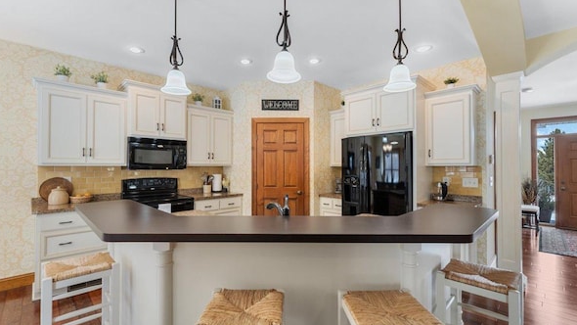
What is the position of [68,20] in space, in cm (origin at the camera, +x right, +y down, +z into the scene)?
(-201, -131, 251)

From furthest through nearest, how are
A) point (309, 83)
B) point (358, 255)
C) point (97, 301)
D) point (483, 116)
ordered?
point (309, 83) > point (483, 116) > point (97, 301) > point (358, 255)

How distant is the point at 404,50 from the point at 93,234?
3968 millimetres

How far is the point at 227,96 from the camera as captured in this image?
4676 mm

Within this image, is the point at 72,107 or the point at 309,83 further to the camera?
the point at 309,83

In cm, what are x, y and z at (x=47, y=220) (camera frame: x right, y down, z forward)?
(-239, 58, 275)

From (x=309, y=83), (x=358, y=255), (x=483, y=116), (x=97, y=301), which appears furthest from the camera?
(x=309, y=83)

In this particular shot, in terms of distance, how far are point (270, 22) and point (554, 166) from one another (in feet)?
22.0

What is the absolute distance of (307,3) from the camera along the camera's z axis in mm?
2254

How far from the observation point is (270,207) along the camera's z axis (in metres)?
1.73

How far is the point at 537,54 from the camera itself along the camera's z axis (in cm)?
268

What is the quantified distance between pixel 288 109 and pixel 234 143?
1056mm

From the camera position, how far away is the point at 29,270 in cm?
308

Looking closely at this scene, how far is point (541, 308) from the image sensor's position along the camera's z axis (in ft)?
8.25

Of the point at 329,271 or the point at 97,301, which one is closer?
the point at 329,271

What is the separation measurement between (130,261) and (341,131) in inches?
131

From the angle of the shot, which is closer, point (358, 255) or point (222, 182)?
point (358, 255)

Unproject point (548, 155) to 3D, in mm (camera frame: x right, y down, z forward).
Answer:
(5518, -159, 5864)

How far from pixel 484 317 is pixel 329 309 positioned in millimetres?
1709

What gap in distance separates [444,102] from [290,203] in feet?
7.97

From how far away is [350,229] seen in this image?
4.44 feet

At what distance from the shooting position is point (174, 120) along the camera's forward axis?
3.82 metres

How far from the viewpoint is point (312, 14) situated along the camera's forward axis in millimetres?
2411
